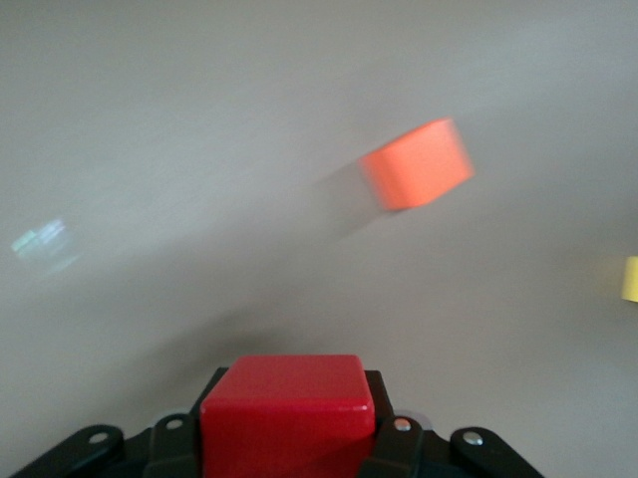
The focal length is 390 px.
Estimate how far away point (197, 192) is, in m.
0.278
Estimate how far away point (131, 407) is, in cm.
26.8
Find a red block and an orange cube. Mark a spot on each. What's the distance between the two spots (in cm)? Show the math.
Red block: pixel (282, 415), depth ≈ 10.7 cm
Orange cube: pixel (413, 169), depth ≈ 28.4 cm
Offset across the image ≈ 12.9 cm
Depth offset = 28.4 - 10.7 = 17.7 cm
Straight-line distance = sqrt(offset across the image^2 + depth offset^2) = sqrt(12.9^2 + 17.7^2) = 21.9 cm
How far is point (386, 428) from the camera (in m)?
0.113
